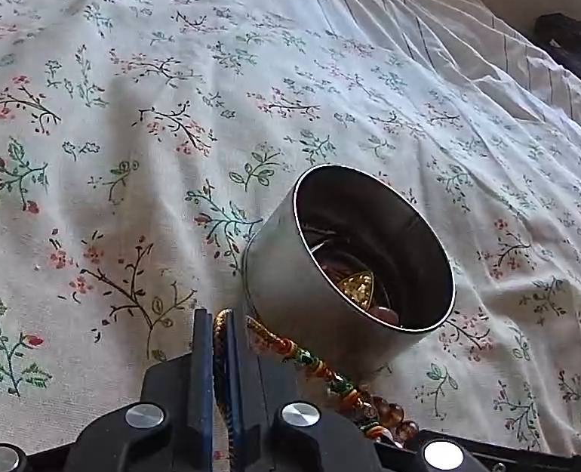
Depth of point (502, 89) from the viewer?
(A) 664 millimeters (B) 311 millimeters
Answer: A
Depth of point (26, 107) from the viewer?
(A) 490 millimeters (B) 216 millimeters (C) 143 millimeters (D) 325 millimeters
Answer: B
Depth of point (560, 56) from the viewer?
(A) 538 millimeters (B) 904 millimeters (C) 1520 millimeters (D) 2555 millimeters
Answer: B
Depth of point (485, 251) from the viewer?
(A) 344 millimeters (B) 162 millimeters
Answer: A
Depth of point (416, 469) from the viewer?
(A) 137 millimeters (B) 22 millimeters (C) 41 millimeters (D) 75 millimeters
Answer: D
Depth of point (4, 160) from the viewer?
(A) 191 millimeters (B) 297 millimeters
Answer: A
